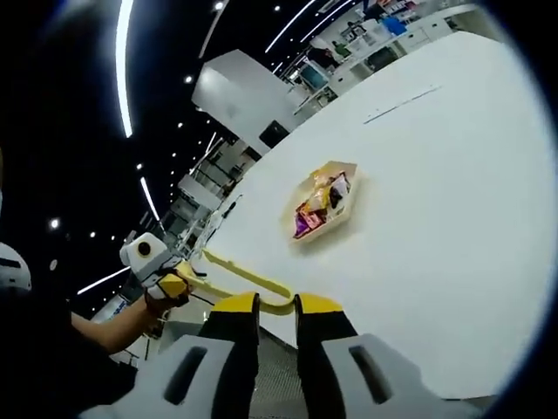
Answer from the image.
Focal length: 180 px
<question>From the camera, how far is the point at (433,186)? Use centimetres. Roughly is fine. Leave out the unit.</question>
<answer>18</answer>
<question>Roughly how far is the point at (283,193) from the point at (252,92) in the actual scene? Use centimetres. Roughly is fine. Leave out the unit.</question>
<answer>268</answer>
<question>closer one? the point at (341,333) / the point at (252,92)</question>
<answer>point at (341,333)</answer>
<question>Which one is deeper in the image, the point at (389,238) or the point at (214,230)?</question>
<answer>point at (214,230)</answer>
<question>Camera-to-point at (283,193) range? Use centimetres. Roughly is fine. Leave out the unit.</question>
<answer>62</answer>
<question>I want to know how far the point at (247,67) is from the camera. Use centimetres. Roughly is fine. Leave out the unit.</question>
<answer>253</answer>
